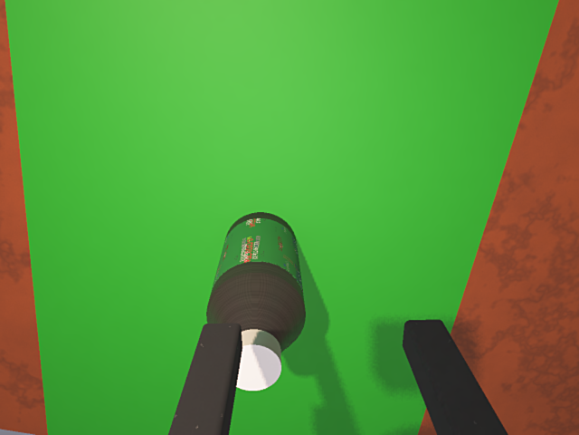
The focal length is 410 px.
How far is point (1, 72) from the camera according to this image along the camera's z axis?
0.302 metres

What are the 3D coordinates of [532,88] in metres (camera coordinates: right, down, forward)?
(0.191, -0.101, 0.320)

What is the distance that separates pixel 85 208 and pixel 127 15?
15.5 centimetres

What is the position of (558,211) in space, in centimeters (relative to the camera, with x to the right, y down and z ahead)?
(23.7, -0.5, 35.9)

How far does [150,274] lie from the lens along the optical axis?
364 mm

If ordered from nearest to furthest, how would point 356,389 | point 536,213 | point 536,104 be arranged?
1. point 536,104
2. point 536,213
3. point 356,389

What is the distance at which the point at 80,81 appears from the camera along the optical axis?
0.305 m

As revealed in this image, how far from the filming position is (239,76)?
0.308 metres

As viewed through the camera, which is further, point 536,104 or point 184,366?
point 184,366

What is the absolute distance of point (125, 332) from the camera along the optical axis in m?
0.384

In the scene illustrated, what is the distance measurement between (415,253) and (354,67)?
169 mm

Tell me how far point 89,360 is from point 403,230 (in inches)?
12.65

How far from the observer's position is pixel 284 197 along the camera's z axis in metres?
0.343

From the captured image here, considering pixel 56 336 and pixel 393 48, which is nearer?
pixel 393 48

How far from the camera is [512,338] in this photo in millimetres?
406

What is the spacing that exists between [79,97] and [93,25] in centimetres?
5.3

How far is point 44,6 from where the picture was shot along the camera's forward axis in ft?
0.940
